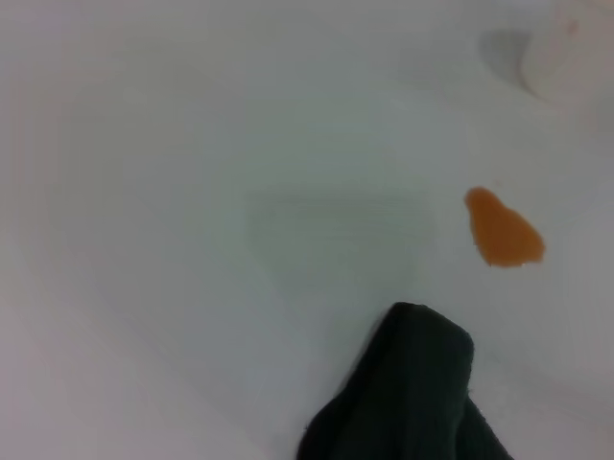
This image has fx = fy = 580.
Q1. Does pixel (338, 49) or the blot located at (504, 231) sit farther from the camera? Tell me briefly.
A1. Pixel (338, 49), I'd say.

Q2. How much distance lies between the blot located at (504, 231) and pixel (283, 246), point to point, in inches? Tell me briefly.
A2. Looks like 5.0 in.

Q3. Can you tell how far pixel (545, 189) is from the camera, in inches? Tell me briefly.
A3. That's 13.9 in.

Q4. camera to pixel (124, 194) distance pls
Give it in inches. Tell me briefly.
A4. The camera is 11.5 in from pixel (124, 194).

